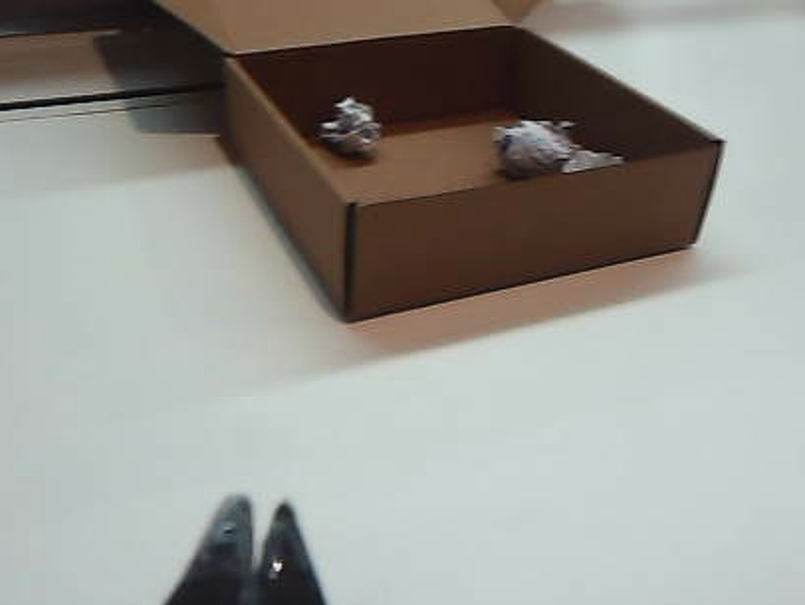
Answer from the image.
* **the paper box at <528, 237> from gripper fingertips:** 34.7 centimeters
